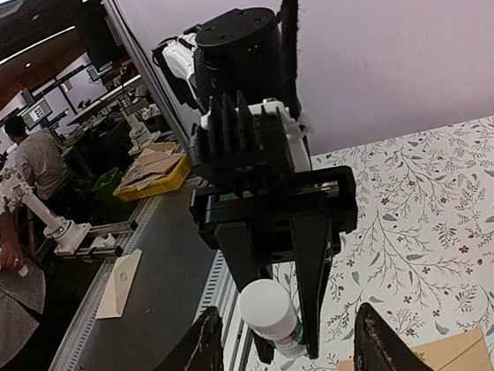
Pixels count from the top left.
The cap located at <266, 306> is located 11 mm from the end effector's fingertips.
